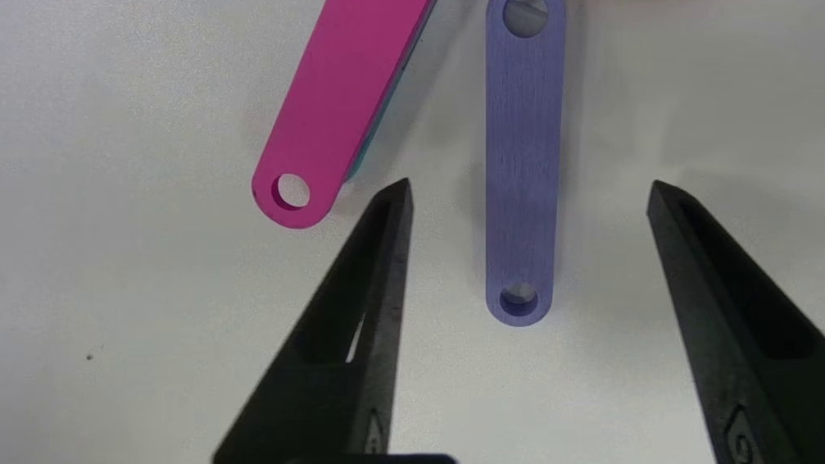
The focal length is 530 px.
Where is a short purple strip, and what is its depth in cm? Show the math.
Pixel: (523, 147)
Edge pixels: (485, 149), (561, 149)
Span in pixels = 561 - 485 = 76 px
True span ~ 1.9 cm
Distance from the camera = focal length * true span / span in pixels = 530 * 1.9 / 76 = 13.2 cm
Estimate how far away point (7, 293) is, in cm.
15.8
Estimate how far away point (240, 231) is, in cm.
14.7
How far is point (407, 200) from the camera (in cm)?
11.8
